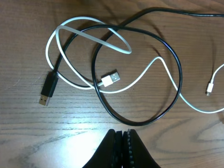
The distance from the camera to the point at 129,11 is 21.7 cm.
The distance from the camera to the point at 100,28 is 21.2 cm.
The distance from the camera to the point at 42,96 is 21.1 cm.
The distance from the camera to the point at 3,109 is 20.4 cm.
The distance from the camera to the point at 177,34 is 24.2 cm.
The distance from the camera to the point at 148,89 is 24.9 cm.
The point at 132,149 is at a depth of 6.7 cm.
